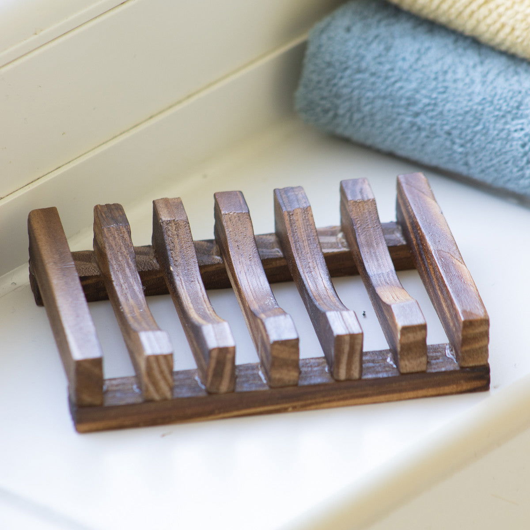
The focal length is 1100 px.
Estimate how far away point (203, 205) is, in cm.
37.8
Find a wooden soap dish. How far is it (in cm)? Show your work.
Position in the image: (260, 307)
Edges: (37, 304), (479, 300)
Apparent size = sqrt((479 - 37)^2 + (304 - 300)^2) = 442 px
Physical size: about 12.1 cm
Distance from the camera = focal length * physical size / apparent size = 1100 * 12.1 / 442 = 30.1 cm
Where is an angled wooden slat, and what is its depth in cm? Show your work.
Position in the image: (66, 306)
Edges: (39, 209), (94, 405)
Apparent size = sqrt((94 - 39)^2 + (405 - 209)^2) = 204 px
Physical size: about 5.4 cm
Distance from the camera = focal length * physical size / apparent size = 1100 * 5.4 / 204 = 29.1 cm
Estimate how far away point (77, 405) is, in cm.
28.3
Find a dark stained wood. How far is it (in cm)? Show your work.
Position in the image: (280, 398)
Edges: (73, 414), (487, 370)
Apparent size = sqrt((487 - 73)^2 + (414 - 370)^2) = 416 px
Physical size: about 11.1 cm
Distance from the camera = focal length * physical size / apparent size = 1100 * 11.1 / 416 = 29.4 cm
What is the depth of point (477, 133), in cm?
36.5
